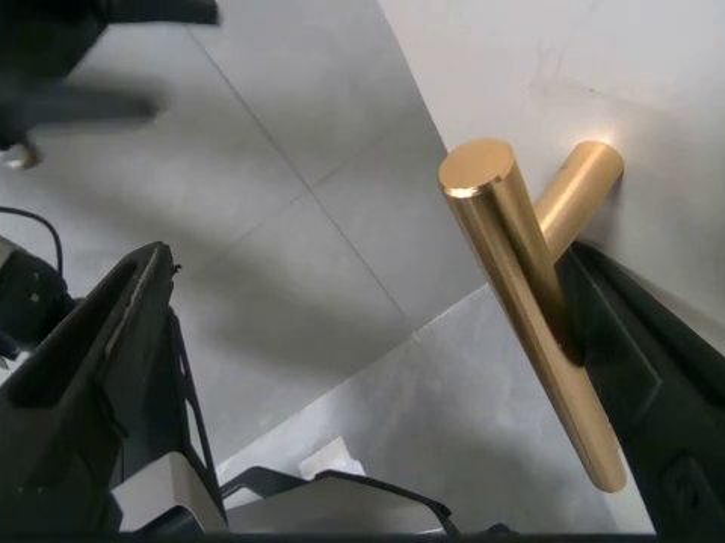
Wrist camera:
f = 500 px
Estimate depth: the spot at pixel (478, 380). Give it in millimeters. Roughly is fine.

847

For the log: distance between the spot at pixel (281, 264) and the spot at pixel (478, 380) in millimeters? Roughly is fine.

385

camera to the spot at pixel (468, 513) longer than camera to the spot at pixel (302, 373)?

no

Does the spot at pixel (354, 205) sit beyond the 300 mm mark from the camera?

yes

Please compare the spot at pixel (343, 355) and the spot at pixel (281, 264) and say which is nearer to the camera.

spot at pixel (281, 264)

